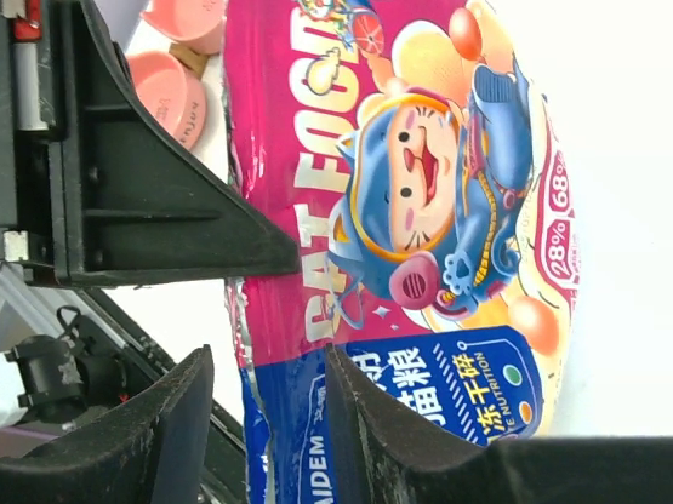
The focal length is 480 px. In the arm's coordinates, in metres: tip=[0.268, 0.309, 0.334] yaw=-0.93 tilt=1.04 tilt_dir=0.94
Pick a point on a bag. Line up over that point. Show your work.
Bag: pixel (394, 142)
Spot straight below the gripper: (439, 344)
Offset right in the image ≈ 0.022 m, after correcting for the viewing angle (in raw pixels, the point is left of the landing spot)
Offset up in the image ≈ 0.096 m
Image right, in the arm's axes = (cos(yaw), sin(yaw)) = (cos(-0.93), sin(-0.93)) = (0.598, -0.802)
Image up, in the arm's axes = (-sin(yaw), cos(yaw)) = (0.802, 0.598)
Move = offset right * image right + offset up * image up = 0.022 * (0.598, -0.802) + 0.096 * (0.802, 0.598) = (0.090, 0.040) m
Target = tip + move = (0.268, 0.309) + (0.090, 0.040) = (0.358, 0.349) m
Length of the move = sqrt(0.090^2 + 0.040^2) = 0.098 m
Lined up to begin with (within 0.02 m)? 0.098 >= 0.02, so no
